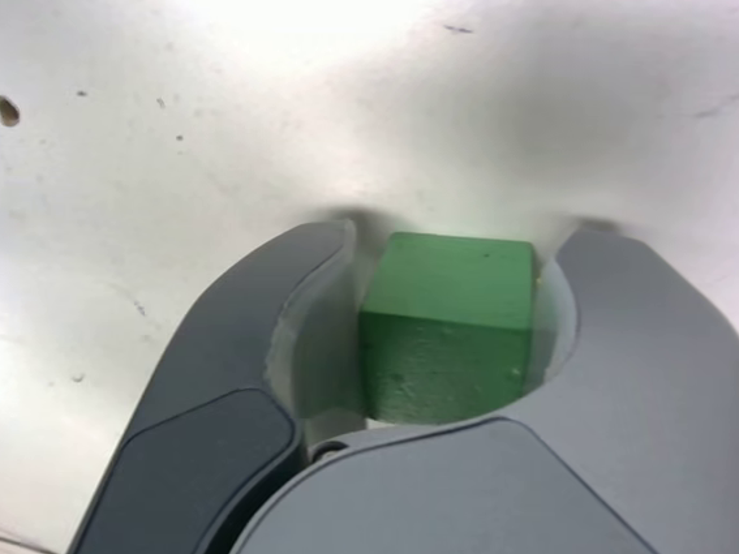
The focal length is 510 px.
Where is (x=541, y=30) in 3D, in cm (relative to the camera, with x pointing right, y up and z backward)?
(3.8, 5.5, -11.4)

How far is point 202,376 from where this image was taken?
0.258 feet

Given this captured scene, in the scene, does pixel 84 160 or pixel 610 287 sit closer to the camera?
pixel 610 287

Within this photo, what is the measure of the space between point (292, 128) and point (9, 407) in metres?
0.257

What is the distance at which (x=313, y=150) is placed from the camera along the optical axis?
14.4cm

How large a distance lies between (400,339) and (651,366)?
61 mm

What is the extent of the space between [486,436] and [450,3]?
0.098 m

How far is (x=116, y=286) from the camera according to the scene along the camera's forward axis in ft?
0.649

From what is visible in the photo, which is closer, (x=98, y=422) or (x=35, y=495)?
(x=98, y=422)

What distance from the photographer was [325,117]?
0.452 ft

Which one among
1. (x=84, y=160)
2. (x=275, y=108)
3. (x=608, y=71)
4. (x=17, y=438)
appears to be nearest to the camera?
(x=608, y=71)

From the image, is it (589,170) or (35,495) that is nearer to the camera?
(589,170)

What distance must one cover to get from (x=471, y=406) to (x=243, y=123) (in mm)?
99

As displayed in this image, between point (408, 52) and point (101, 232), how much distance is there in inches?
5.13

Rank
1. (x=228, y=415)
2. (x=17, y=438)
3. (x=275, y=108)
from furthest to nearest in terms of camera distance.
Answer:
(x=17, y=438) → (x=275, y=108) → (x=228, y=415)

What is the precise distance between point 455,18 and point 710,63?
0.182 feet

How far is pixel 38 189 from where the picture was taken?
17.9 cm

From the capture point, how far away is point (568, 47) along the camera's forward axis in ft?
0.377

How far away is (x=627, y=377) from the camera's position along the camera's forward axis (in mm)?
68

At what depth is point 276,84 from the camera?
136 mm

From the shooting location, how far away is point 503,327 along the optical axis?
0.114m

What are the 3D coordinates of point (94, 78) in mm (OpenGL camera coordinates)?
(-83, 60, -148)

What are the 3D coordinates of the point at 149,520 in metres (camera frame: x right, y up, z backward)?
(-0.027, -0.030, -0.061)
